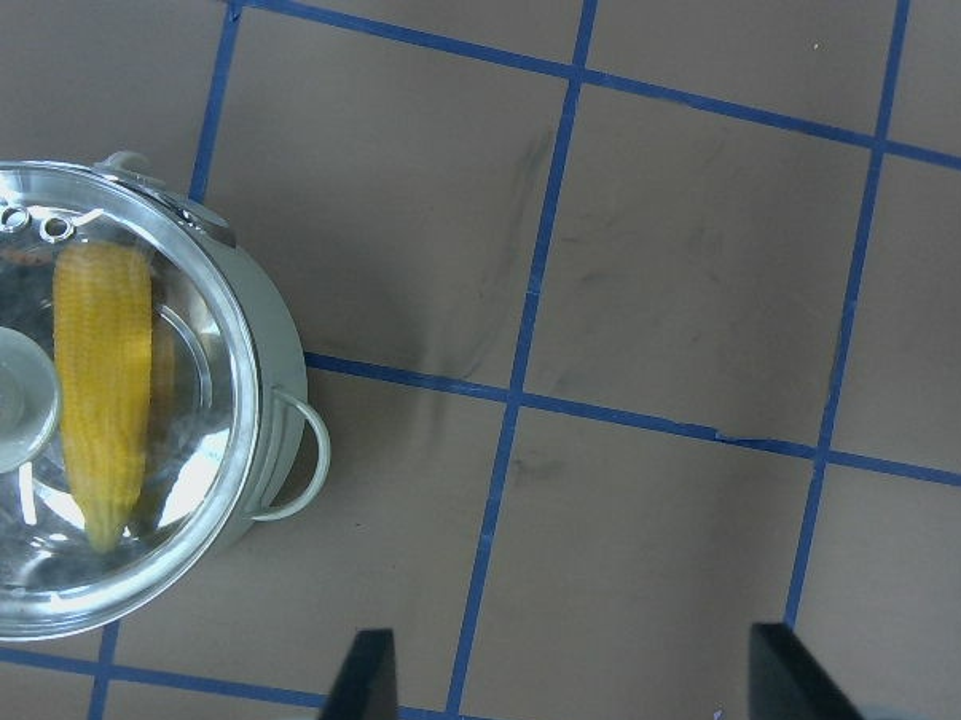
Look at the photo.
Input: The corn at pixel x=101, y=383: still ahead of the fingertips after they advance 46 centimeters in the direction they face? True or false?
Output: False.
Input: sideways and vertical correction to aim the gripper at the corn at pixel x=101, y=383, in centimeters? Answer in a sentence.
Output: Go 24.7 centimeters left and 3.4 centimeters up.
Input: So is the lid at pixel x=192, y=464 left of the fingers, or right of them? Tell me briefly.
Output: Hmm, left.
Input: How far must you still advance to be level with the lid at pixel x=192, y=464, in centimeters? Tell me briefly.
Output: About 30.6 centimeters along the axis.
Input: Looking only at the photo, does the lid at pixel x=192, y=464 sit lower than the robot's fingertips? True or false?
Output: False.
